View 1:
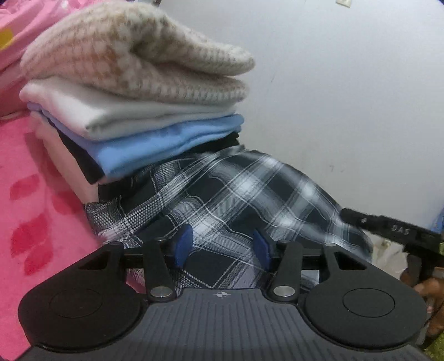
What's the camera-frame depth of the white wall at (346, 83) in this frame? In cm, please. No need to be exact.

around 82 cm

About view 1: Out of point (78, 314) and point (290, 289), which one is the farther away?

point (290, 289)

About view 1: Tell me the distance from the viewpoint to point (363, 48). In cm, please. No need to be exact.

around 71 cm

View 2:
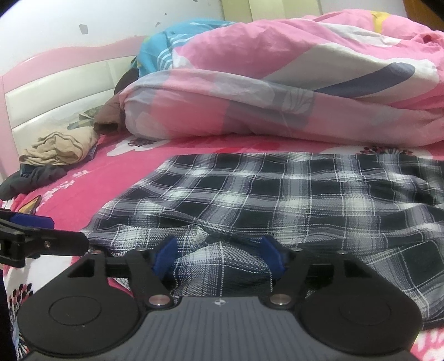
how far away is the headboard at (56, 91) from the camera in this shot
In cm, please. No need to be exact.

around 70 cm

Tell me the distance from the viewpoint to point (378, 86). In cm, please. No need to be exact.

around 22 cm

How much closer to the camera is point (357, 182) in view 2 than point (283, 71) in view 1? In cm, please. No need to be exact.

78 cm

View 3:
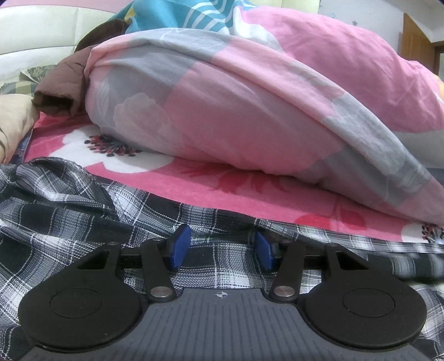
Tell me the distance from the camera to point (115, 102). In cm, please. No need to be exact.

around 25 cm

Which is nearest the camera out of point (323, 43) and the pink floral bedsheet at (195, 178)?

point (323, 43)

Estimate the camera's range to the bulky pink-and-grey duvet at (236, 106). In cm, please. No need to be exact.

around 20 cm

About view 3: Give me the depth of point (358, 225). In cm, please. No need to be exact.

around 22 cm

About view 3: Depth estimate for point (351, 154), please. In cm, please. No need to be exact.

around 20 cm

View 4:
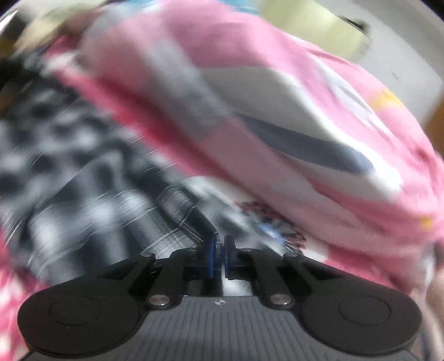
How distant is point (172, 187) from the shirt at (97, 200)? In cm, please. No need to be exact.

around 9 cm

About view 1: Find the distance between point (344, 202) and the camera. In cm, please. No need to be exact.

around 96 cm

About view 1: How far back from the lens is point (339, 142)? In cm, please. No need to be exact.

around 92 cm

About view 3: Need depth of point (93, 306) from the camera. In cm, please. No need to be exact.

around 5 cm

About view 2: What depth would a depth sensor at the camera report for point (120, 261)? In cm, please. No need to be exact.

around 8 cm

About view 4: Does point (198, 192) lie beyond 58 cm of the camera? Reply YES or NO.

NO

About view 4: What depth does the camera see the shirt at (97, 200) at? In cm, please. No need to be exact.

around 16 cm

